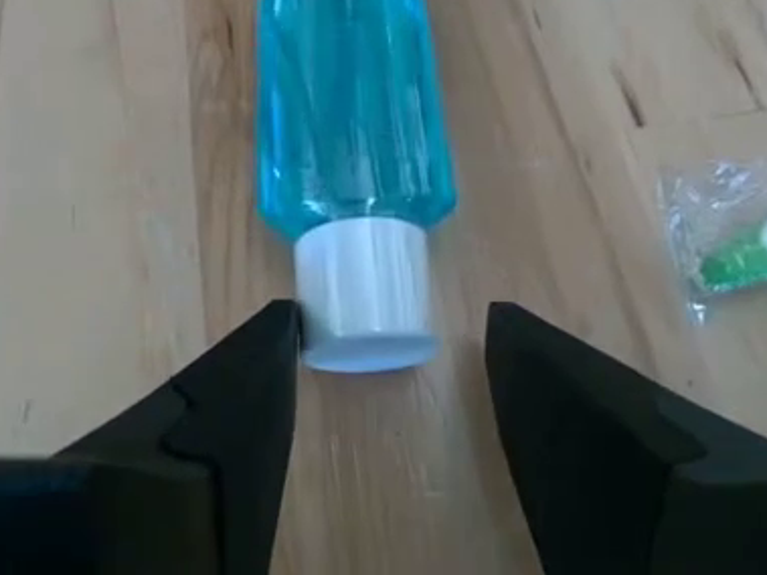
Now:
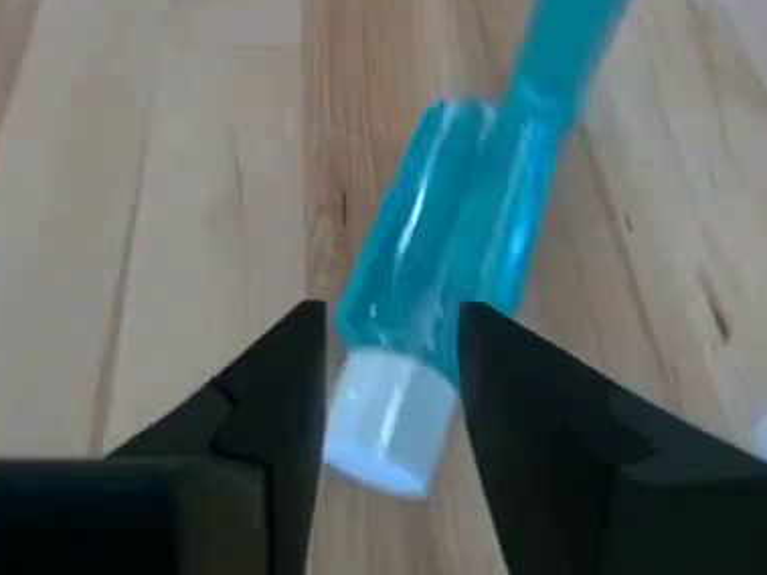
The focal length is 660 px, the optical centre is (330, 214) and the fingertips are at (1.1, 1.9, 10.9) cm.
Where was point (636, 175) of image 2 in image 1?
out of view
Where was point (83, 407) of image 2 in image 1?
out of view
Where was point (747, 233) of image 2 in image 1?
[662, 23]
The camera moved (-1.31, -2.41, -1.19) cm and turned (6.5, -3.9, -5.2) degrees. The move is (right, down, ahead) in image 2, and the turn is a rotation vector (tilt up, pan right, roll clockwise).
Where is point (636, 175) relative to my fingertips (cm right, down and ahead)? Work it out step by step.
In image 1: out of view, so can't triangulate
Depth by eye ~ 16.9 cm
Right of the camera = (x - centre x) * depth / focal length = (636 - 330) * 16.9 / 660 = 7.8 cm
Down from the camera = (y - centre y) * depth / focal length = (175 - 214) * 16.9 / 660 = -1.0 cm
From the fingertips = (right, down, depth) - fingertips = (7.8, -1.0, 16.9) - (1.1, 1.9, 10.9) = (6.7, -2.9, 6.0) cm
Between the fingers? no
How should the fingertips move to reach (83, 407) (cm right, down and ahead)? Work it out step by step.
In image 1: out of view, so can't triangulate
Depth by eye ~ 14.2 cm
Right of the camera = (x - centre x) * depth / focal length = (83 - 330) * 14.2 / 660 = -5.3 cm
Down from the camera = (y - centre y) * depth / focal length = (407 - 214) * 14.2 / 660 = 4.2 cm
From the fingertips = (right, down, depth) - fingertips = (-5.3, 4.2, 14.2) - (1.1, 1.9, 10.9) = (-6.4, 2.3, 3.3) cm
Between the fingers? no
